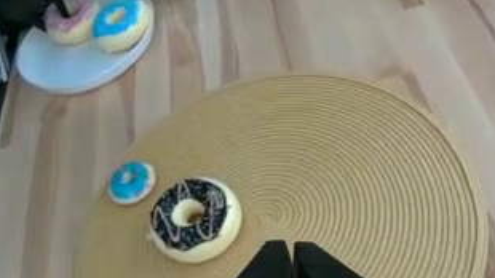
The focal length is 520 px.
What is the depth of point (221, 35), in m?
0.643
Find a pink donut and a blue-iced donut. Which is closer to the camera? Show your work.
Pink donut: at (69, 31), depth ≈ 67.4 cm
Blue-iced donut: at (133, 178), depth ≈ 52.4 cm
Comparison: 52.4 < 67.4
Answer: blue-iced donut
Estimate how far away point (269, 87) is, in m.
0.569
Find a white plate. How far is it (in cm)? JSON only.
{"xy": [63, 69], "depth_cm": 66.8}
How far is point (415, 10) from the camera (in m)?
0.584
